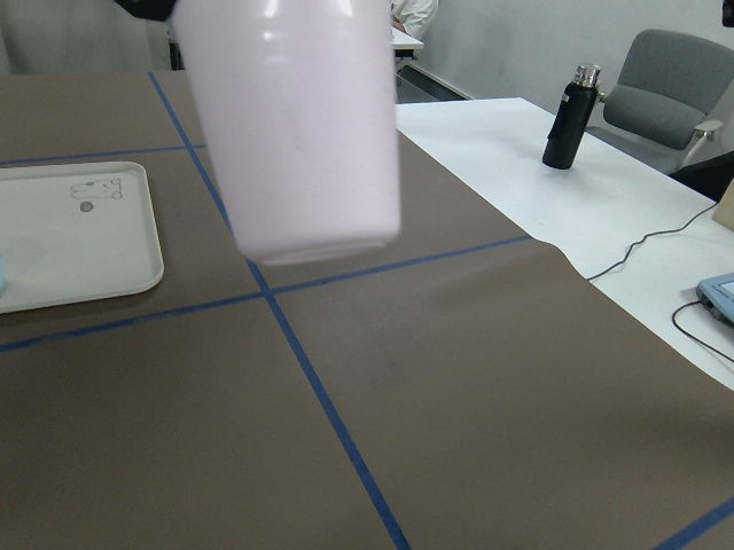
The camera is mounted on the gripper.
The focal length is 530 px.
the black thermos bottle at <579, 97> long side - 23.3 centimeters.
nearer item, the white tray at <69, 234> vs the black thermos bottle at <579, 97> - The white tray.
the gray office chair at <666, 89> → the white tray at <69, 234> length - 246.5 centimeters.
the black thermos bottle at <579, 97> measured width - 6.5 centimeters.
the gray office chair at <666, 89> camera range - 230.2 centimeters.
